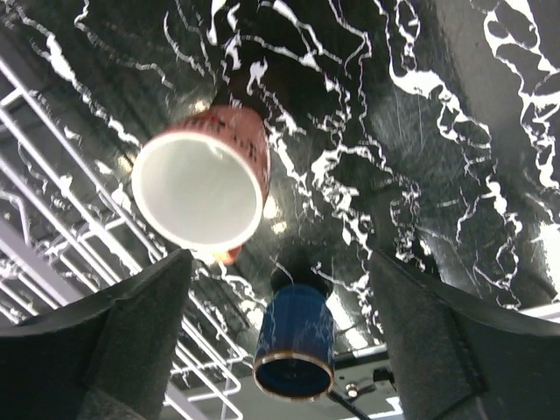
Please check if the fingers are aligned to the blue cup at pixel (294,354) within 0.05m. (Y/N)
N

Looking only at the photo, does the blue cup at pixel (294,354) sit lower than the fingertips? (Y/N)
Y

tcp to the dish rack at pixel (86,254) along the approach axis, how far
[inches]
4.0in

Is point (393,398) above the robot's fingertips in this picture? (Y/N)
N

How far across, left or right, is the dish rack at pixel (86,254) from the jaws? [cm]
18.9cm to the left

